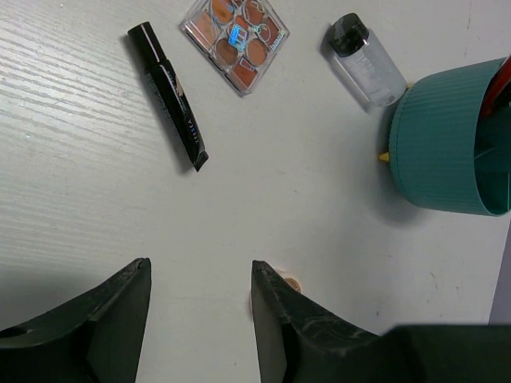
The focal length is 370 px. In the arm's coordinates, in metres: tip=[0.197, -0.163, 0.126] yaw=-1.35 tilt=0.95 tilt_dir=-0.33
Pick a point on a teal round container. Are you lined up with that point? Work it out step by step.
Teal round container: pixel (437, 141)
Going straight down, the gripper lands at: (105, 235)
Gap right in the picture ≈ 0.288 m
Gap up in the picture ≈ 0.073 m
Picture right, in the arm's axes = (cos(yaw), sin(yaw)) = (cos(-1.35), sin(-1.35)) = (0.219, -0.976)
Picture up, in the arm's axes = (-sin(yaw), cos(yaw)) = (0.976, 0.219)
Move = gap right × picture right + gap up × picture up = 0.288 × (0.219, -0.976) + 0.073 × (0.976, 0.219) = (0.134, -0.265) m
New position = tip + move = (0.197, -0.163) + (0.134, -0.265) = (0.331, -0.428) m
Distance to move = √(0.134² + (-0.265)²) = 0.297 m
Lined up (within 0.02 m)? 0.297 ≥ 0.02, so no
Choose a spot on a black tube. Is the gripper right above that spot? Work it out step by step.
Black tube: pixel (159, 71)
Going straight down, the gripper lands at: (105, 235)
Gap right in the picture ≈ 0.031 m
Gap up in the picture ≈ 0.105 m
Picture right, in the arm's axes = (cos(yaw), sin(yaw)) = (cos(-1.35), sin(-1.35)) = (0.219, -0.976)
Picture up, in the arm's axes = (-sin(yaw), cos(yaw)) = (0.976, 0.219)
Move = gap right × picture right + gap up × picture up = 0.031 × (0.219, -0.976) + 0.105 × (0.976, 0.219) = (0.109, -0.007) m
New position = tip + move = (0.197, -0.163) + (0.109, -0.007) = (0.306, -0.170) m
Distance to move = √(0.109² + (-0.007)²) = 0.109 m
Lined up (within 0.02 m)? 0.109 ≥ 0.02, so no
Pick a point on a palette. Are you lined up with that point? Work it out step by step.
Palette: pixel (241, 34)
Going straight down, the gripper lands at: (105, 235)
Gap right in the picture ≈ 0.103 m
Gap up in the picture ≈ 0.145 m
Picture right, in the arm's axes = (cos(yaw), sin(yaw)) = (cos(-1.35), sin(-1.35)) = (0.219, -0.976)
Picture up, in the arm's axes = (-sin(yaw), cos(yaw)) = (0.976, 0.219)
Move = gap right × picture right + gap up × picture up = 0.103 × (0.219, -0.976) + 0.145 × (0.976, 0.219) = (0.164, -0.069) m
New position = tip + move = (0.197, -0.163) + (0.164, -0.069) = (0.361, -0.232) m
Distance to move = √(0.164² + (-0.069)²) = 0.178 m
Lined up (within 0.02 m)? 0.178 ≥ 0.02, so no
